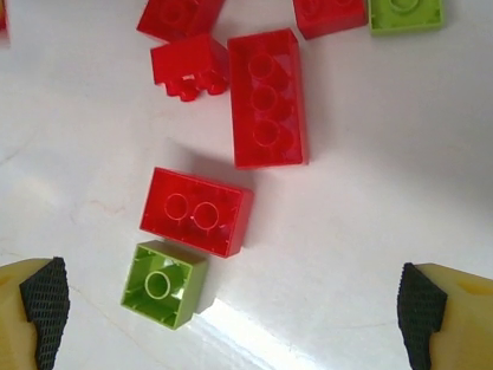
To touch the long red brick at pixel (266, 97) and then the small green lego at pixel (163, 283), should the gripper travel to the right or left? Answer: left
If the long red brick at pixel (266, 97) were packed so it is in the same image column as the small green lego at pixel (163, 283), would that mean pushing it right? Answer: no
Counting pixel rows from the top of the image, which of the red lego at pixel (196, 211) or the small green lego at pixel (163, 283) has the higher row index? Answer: the small green lego
